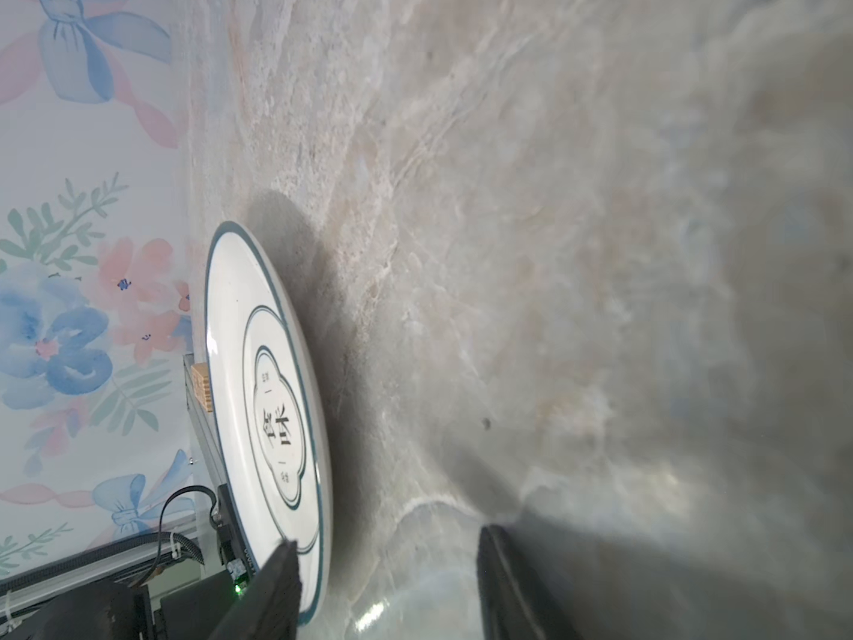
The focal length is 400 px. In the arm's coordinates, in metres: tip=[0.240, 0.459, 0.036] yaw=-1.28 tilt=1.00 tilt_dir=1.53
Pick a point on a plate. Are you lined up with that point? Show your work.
Plate: pixel (266, 397)
Where the gripper would land if lowered straight down: (457, 536)
Offset right in the picture ≈ -0.137 m
Offset up in the picture ≈ -0.002 m
Picture right, in the arm's axes = (cos(yaw), sin(yaw)) = (cos(-1.28), sin(-1.28)) = (0.287, -0.958)
Picture up, in the arm's axes = (-sin(yaw), cos(yaw)) = (0.958, 0.287)
Move = offset right × picture right + offset up × picture up = -0.137 × (0.287, -0.958) + (-0.002) × (0.958, 0.287) = (-0.041, 0.131) m
New position = tip + move = (0.240, 0.459) + (-0.041, 0.131) = (0.199, 0.590) m
Distance to move = √((-0.041)² + 0.131²) = 0.137 m
Lined up (within 0.02 m)? 0.137 ≥ 0.02, so no
